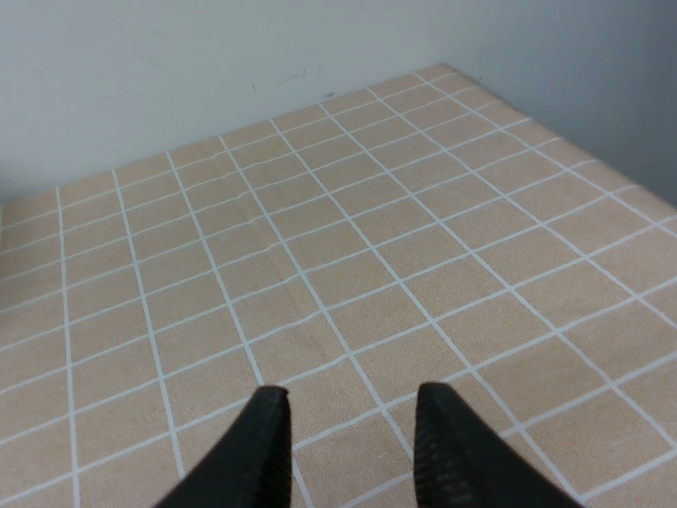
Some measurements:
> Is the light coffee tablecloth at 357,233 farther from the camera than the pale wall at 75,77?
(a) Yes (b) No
b
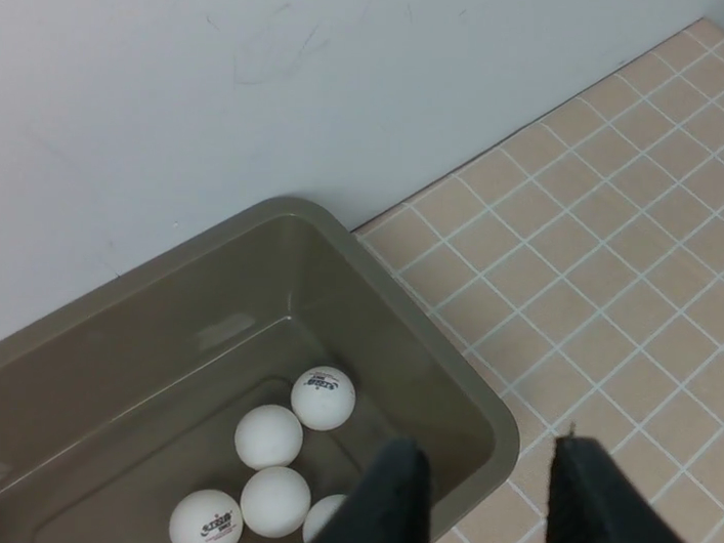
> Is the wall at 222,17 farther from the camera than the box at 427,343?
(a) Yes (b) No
b
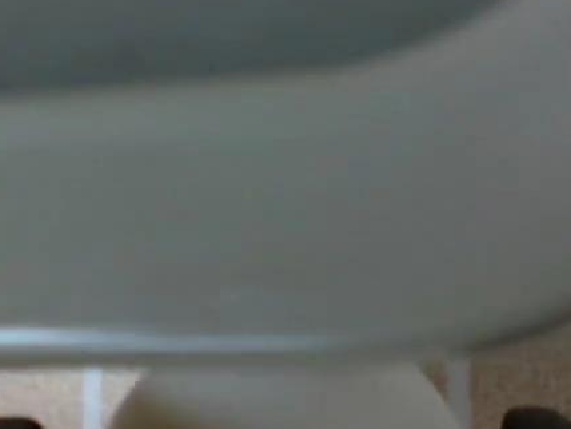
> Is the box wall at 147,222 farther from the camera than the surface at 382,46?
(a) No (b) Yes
a
